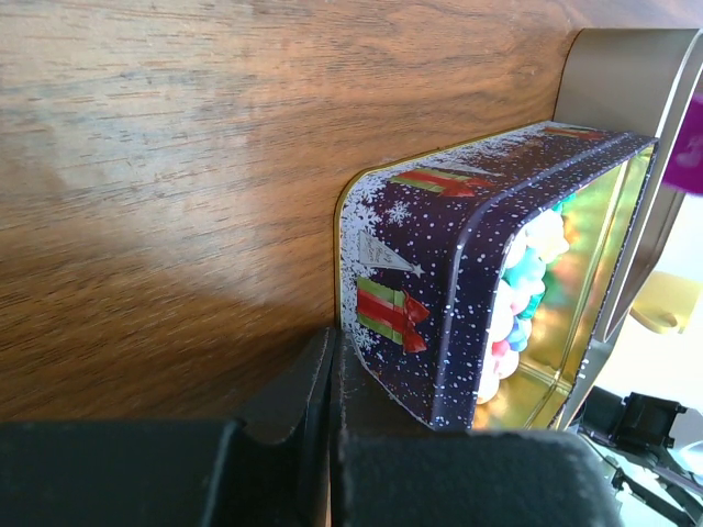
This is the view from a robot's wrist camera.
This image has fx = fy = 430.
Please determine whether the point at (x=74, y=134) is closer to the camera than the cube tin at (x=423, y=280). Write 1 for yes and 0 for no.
1
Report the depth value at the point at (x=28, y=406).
It's roughly 8.6 centimeters from the lens.
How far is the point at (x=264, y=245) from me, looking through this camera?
It's 11.7 centimeters away.
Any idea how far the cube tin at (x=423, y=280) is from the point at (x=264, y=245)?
Somewhere around 4.4 centimeters.
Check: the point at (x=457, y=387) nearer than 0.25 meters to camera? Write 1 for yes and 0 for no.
1
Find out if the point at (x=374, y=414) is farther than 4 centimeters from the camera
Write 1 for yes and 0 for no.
1
